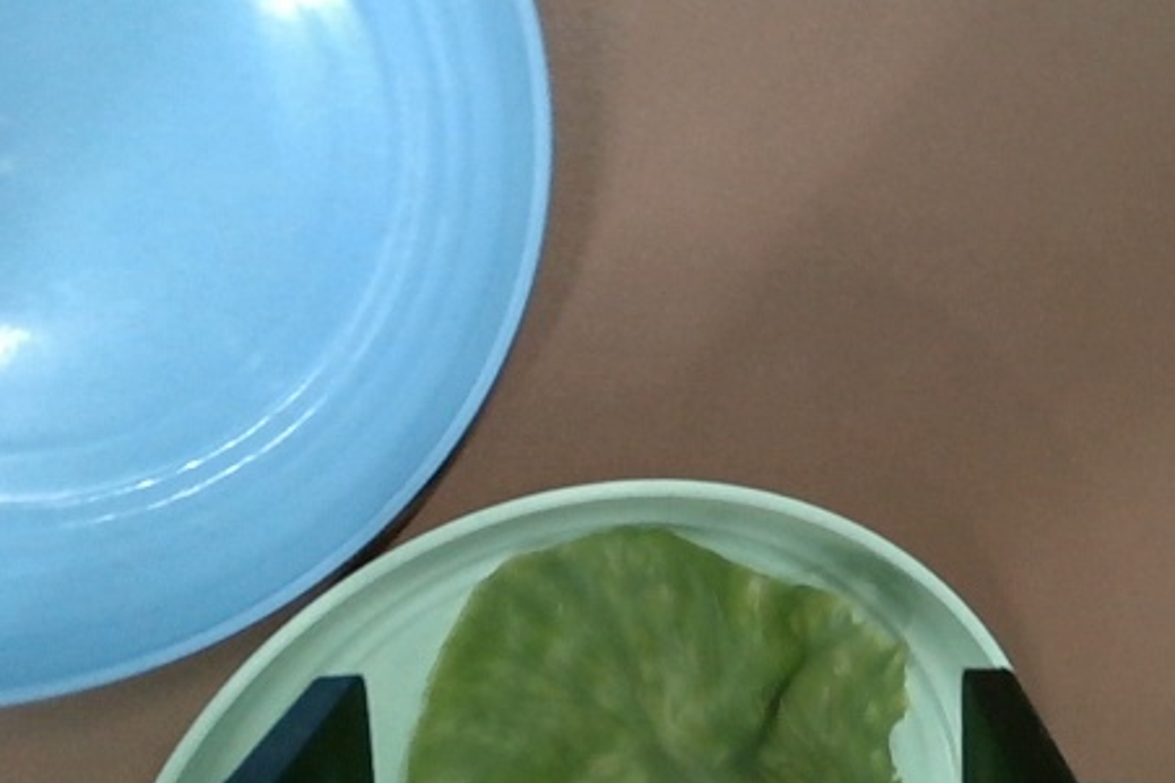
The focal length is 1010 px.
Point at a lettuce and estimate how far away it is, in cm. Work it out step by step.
Position in the image: (651, 714)
Endpoints: (414, 732), (890, 732)
Size in pixels = 890 − 414 = 476 px
Physical size ≈ 9.8 cm
Depth = focal length × physical size ÷ size in pixels = 1010 × 9.8 ÷ 476 = 20.8 cm
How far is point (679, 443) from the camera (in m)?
0.22
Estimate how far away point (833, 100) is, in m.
0.23
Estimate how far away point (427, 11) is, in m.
0.19
